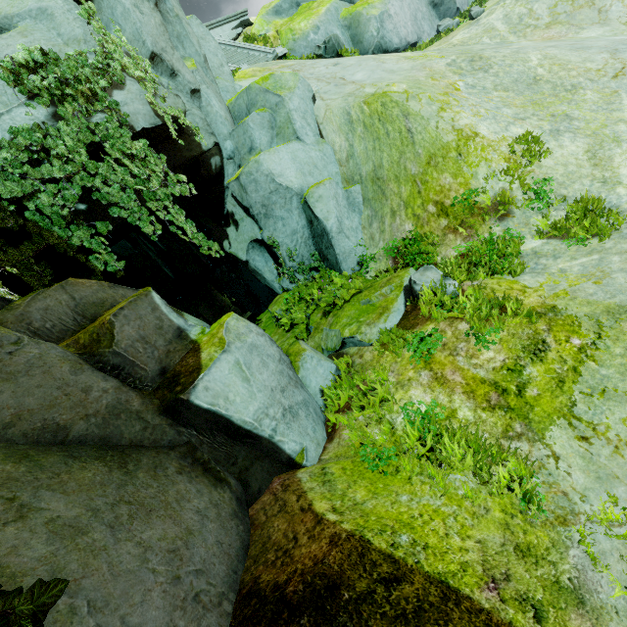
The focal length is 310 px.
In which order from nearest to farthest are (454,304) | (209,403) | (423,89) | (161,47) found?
(209,403)
(454,304)
(161,47)
(423,89)

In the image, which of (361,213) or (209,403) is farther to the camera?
(361,213)

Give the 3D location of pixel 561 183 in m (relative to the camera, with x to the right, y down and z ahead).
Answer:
(5.81, -3.04, 7.34)

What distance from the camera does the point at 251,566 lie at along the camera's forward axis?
8.95 ft

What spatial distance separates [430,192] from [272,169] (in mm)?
4571

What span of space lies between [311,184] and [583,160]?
22.5ft

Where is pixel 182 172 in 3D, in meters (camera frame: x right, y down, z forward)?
(-4.05, -4.35, 9.71)

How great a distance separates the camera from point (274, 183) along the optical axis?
30.9 feet

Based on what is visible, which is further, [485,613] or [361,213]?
[361,213]

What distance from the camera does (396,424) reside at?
15.0ft

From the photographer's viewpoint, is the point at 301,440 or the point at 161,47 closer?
the point at 301,440

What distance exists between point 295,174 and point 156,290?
2247cm

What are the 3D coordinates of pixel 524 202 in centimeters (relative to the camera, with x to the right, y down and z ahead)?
(492, -259, 731)

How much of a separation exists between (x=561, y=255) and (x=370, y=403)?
517 cm

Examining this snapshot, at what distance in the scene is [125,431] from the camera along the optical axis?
3.25m

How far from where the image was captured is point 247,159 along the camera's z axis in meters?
10.0

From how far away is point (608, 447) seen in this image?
3.80 m

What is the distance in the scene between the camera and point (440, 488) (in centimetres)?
372

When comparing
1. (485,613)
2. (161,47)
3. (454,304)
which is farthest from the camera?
(161,47)

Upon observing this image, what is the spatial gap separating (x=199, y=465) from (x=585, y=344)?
556 centimetres

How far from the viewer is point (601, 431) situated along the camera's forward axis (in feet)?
12.9

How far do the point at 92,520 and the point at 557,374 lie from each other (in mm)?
5553

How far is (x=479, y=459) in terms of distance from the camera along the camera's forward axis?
12.6ft
